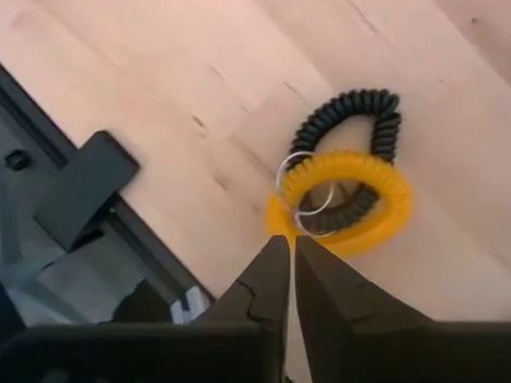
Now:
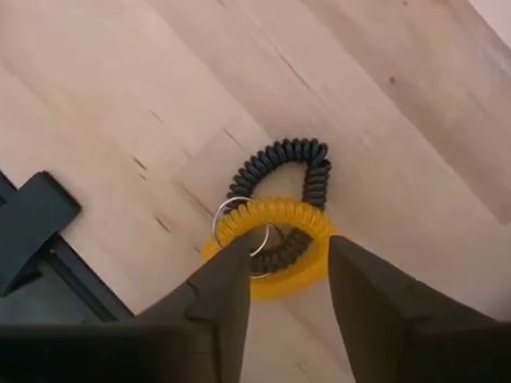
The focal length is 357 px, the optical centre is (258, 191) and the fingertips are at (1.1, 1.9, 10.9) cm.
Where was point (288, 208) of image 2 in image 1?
[354, 164]
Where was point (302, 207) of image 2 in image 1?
[370, 162]
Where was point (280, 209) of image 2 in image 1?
[346, 165]
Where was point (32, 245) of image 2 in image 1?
[92, 206]
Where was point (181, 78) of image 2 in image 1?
[241, 30]
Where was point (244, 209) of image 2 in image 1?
[307, 165]
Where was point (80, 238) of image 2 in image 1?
[139, 196]
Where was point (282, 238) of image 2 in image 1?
[346, 196]
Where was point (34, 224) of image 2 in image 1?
[95, 184]
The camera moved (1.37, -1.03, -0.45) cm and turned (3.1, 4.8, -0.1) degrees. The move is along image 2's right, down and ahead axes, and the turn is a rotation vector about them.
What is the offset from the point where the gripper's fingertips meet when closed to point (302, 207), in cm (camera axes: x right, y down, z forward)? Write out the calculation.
Match in image 1: (370, 162)
Lens distortion: small
Without the rotation = (370, 162) rotated by (-3.1, -4.8, 0.1) degrees = (338, 182)
Shift in x = 338 - 302 = 36 px
Pixels from centre = 338 - 258 = 80 px
Depth = (focal length * move right - pixels from centre * move ahead) / shift = (357 * 1.37 - 80 * (-0.45)) / 36 = (489.09 - (-36)) / 36 = 525.09 / 36 = 14.6 cm
Right of the camera = (x - centre x) * depth / focal length = (302 - 258) * 14.6 / 357 = 1.8 cm
Down from the camera = (y - centre y) * depth / focal length = (207 - 191) * 14.6 / 357 = 0.7 cm
Offset = (right, down, depth) - fingertips = (1.8, 0.7, 14.6) - (1.1, 1.9, 10.9) = (0.7, -1.2, 3.7) cm
Between the fingers? no
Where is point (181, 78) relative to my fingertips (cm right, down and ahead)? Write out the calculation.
Match in image 1: (241, 30)
Lens distortion: small
Without the rotation = (241, 30) rotated by (-3.1, -4.8, 0.1) degrees = (212, 52)
Shift in x = 212 - 181 = 31 px
Pixels from centre = 212 - 258 = -46 px
Depth = (focal length * move right - pixels from centre * move ahead) / shift = (357 * 1.37 - (-46) * (-0.45)) / 31 = (489.09 - 20.7) / 31 = 468.39 / 31 = 15.1 cm
Right of the camera = (x - centre x) * depth / focal length = (181 - 258) * 15.1 / 357 = -3.3 cm
Down from the camera = (y - centre y) * depth / focal length = (78 - 191) * 15.1 / 357 = -4.8 cm
Offset = (right, down, depth) - fingertips = (-3.3, -4.8, 15.1) - (1.1, 1.9, 10.9) = (-4.4, -6.7, 4.2) cm
Between the fingers? no
